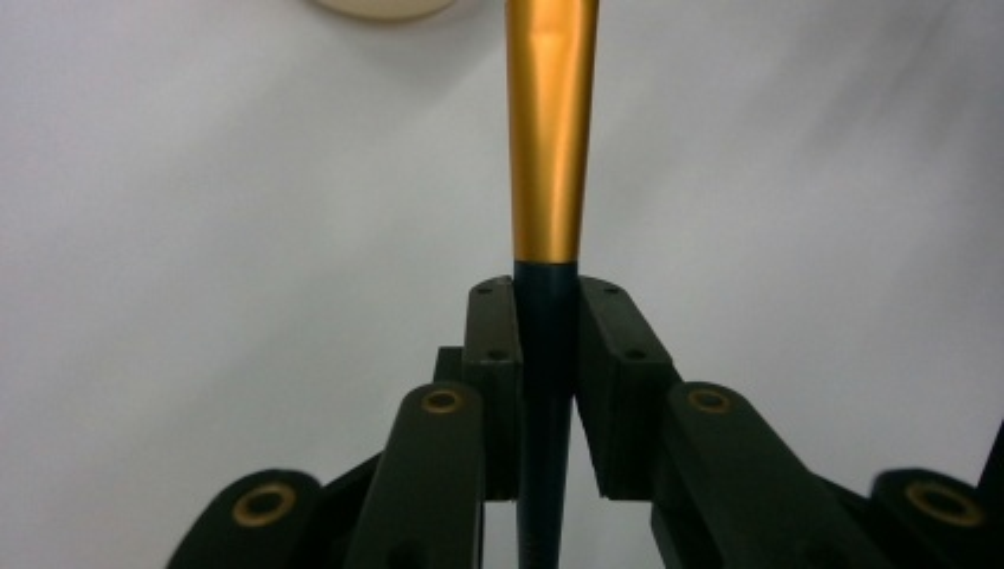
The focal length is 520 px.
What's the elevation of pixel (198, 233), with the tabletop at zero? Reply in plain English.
Its height is 0.0 centimeters.
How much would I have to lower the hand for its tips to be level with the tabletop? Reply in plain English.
I'd estimate 6.9 centimeters.
